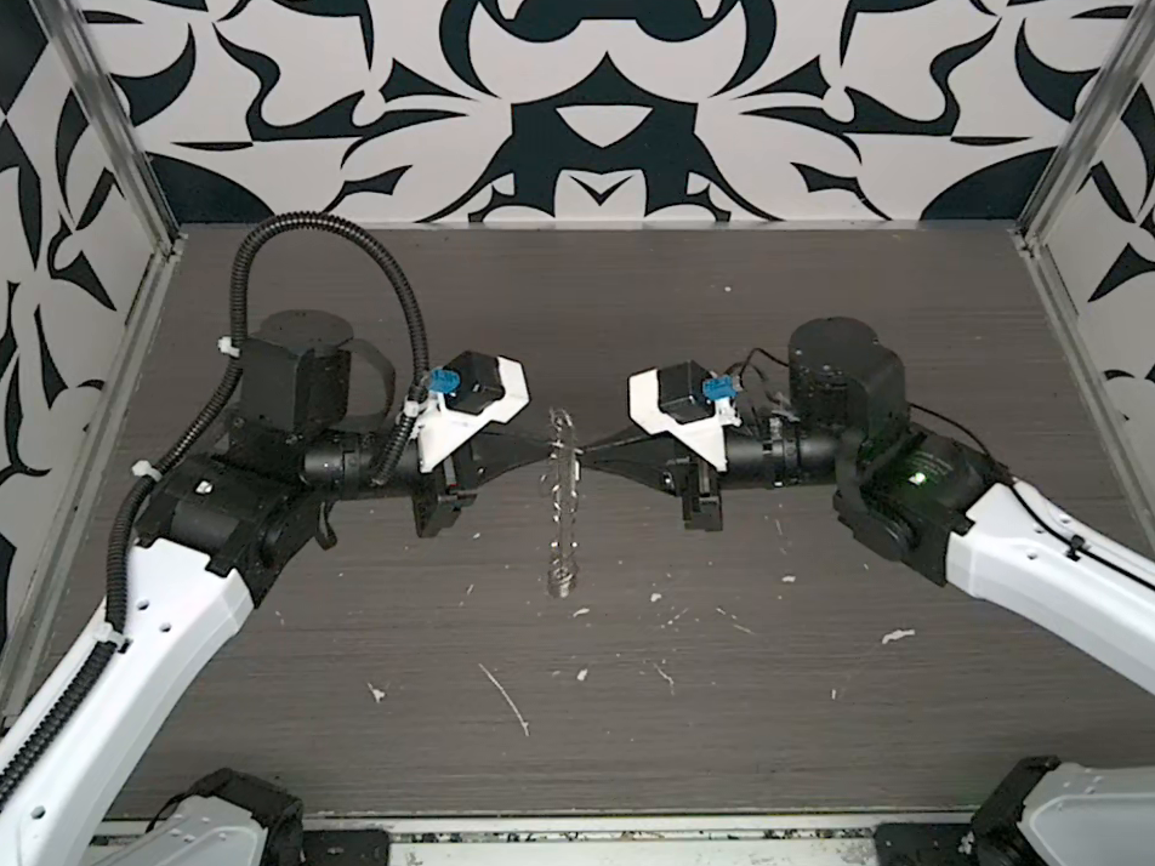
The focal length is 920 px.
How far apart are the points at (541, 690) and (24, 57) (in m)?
0.851
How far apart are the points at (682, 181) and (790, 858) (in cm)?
77.8
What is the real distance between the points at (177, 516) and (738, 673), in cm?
56.7
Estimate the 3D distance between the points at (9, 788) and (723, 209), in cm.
103.9
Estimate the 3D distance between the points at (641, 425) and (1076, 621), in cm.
26.4
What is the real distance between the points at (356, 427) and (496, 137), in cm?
63.4
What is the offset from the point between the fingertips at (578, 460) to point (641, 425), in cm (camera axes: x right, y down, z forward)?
3.9, -3.5, -8.7
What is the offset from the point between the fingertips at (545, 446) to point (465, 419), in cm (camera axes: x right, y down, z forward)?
-4.8, -3.2, -10.6
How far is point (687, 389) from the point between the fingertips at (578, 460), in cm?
14.3
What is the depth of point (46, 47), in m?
1.014
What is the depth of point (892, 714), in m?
0.843
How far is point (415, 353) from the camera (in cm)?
56.4
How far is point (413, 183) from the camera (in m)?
1.218
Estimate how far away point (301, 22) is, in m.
1.030
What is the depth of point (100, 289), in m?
1.128
